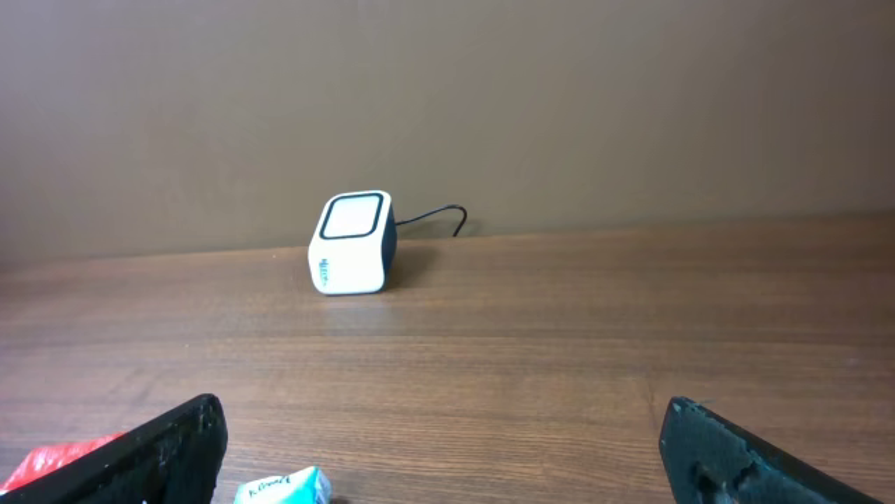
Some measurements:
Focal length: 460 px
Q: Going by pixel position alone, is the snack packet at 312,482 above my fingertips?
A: no
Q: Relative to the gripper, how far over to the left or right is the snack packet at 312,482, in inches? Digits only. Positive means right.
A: -3.0
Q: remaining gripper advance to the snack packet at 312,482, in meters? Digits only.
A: 0.109
